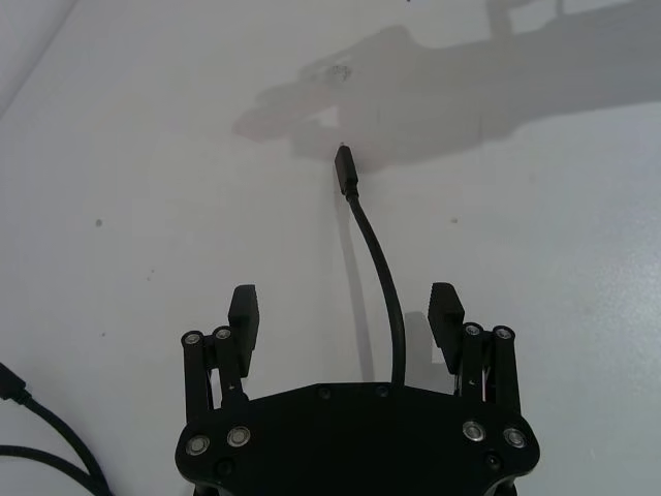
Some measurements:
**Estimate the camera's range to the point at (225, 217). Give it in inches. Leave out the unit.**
10.0

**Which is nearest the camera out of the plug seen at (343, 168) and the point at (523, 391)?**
point at (523, 391)

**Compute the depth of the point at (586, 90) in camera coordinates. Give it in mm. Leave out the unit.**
250

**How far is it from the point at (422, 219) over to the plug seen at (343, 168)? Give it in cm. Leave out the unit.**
5.4

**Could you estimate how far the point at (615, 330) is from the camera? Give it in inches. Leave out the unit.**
7.4

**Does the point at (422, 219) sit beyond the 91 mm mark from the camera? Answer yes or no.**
Yes.

